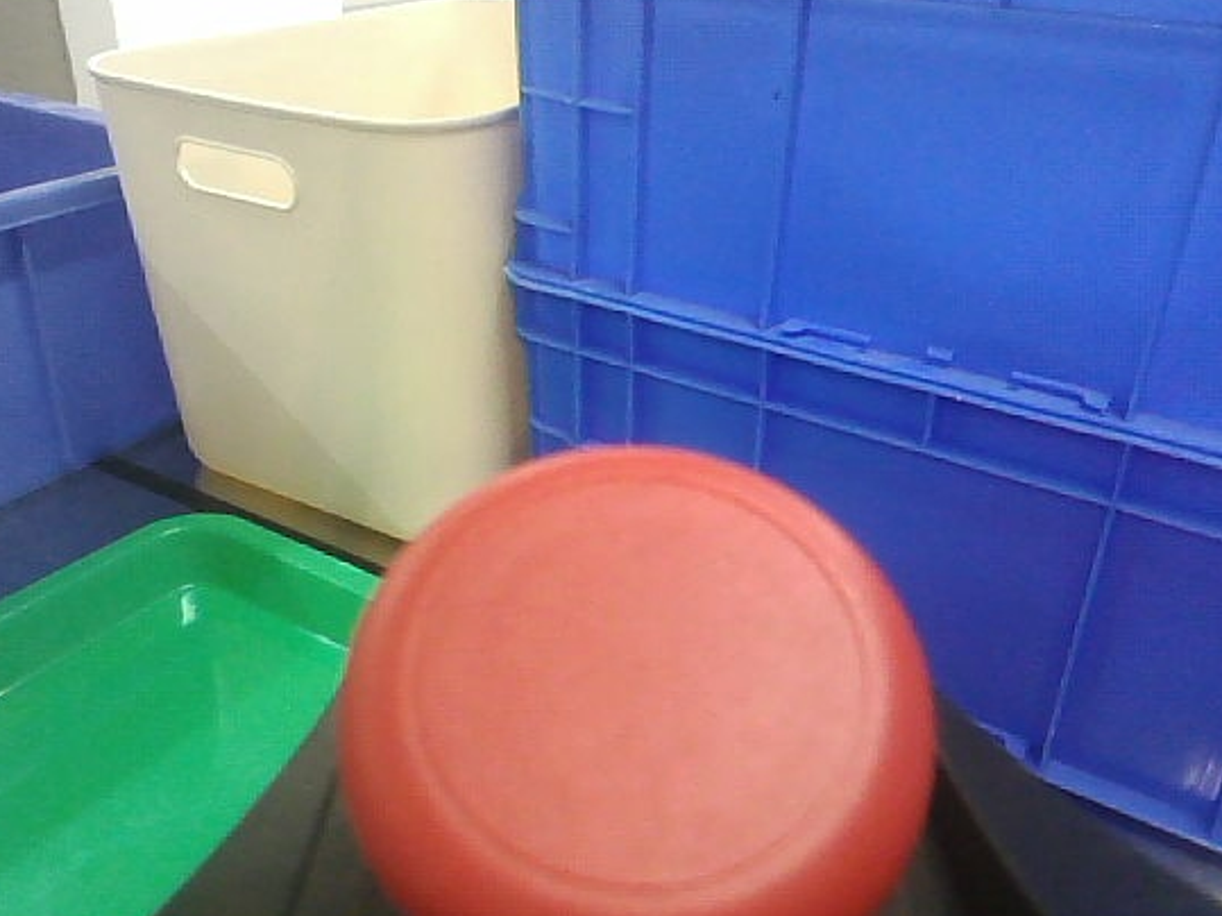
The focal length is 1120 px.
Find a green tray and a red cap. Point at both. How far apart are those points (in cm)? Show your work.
Green tray: at (94, 728), depth ≈ 47.6 cm
Red cap: at (638, 701), depth ≈ 7.3 cm
Difference across the image ≈ 24.7 cm
Depth difference = 47.6 − 7.3 = 40.3 cm
Straight-line distance = √(difference across the image² + depth difference²) = √(24.7² + 40.3²) = 47.3 cm
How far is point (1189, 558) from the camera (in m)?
0.40
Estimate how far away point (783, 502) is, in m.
0.08
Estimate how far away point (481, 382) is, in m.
0.55
